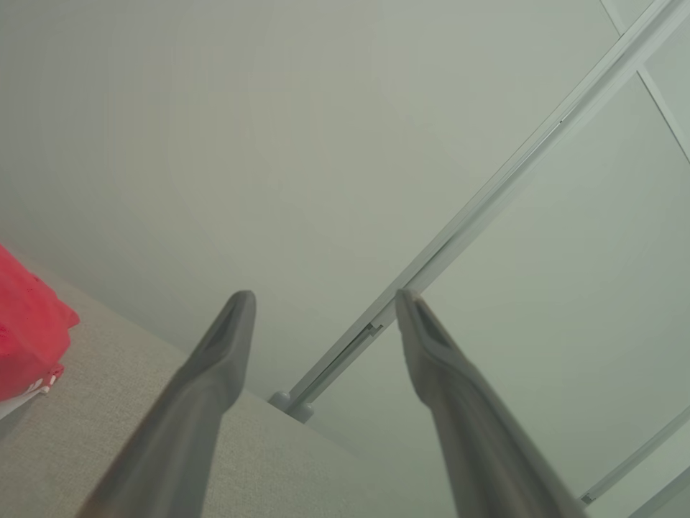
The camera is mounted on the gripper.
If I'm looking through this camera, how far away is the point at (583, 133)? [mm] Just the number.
714
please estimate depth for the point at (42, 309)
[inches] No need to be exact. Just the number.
9
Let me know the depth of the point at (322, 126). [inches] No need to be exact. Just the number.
24
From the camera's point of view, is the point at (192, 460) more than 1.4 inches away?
Yes
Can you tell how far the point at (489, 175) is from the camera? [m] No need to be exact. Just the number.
0.71
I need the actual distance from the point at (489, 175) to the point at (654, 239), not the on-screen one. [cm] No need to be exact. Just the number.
47
